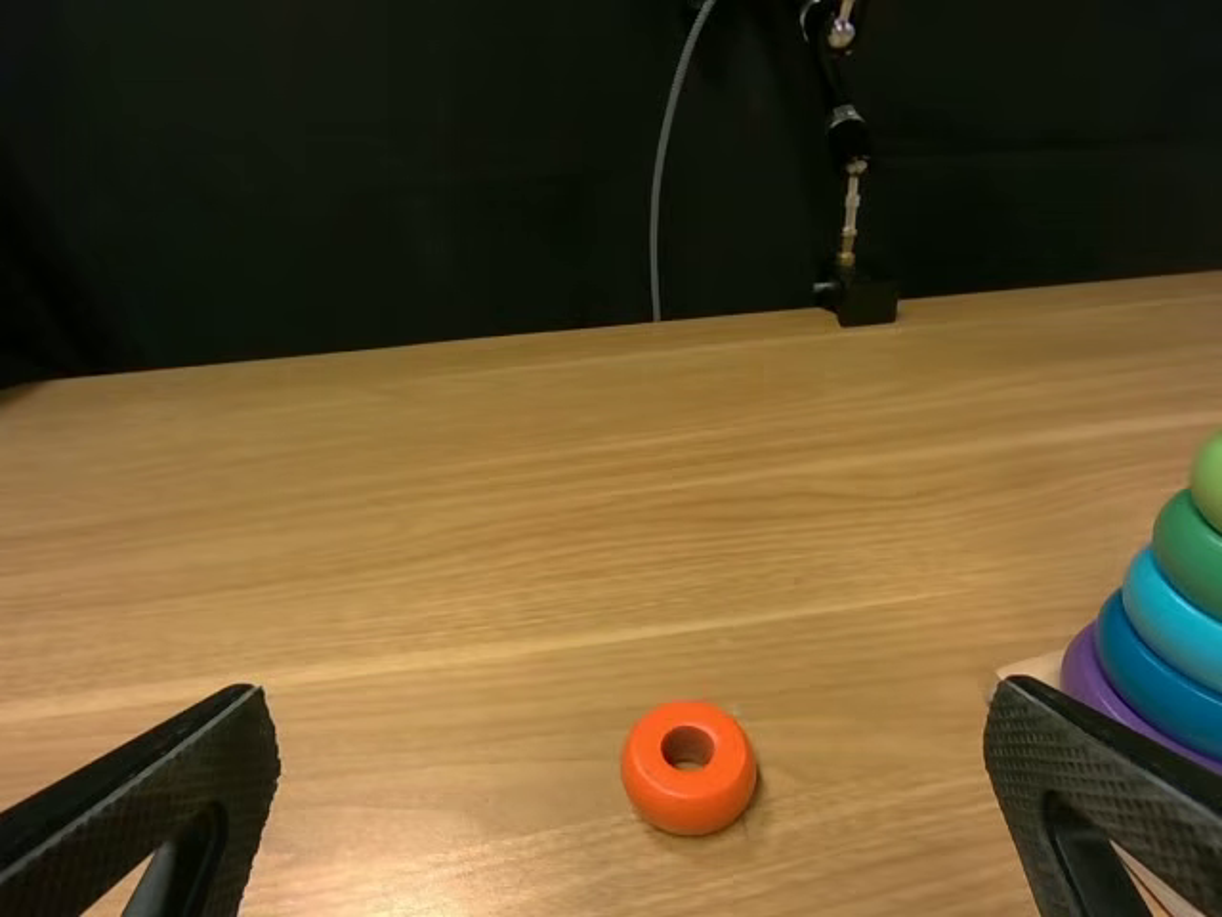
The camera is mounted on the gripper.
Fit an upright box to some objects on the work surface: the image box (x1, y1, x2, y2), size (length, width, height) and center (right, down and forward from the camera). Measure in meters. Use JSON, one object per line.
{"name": "orange ring", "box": [621, 701, 756, 835], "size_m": [0.040, 0.039, 0.021], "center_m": [0.024, 0.103, 0.240]}

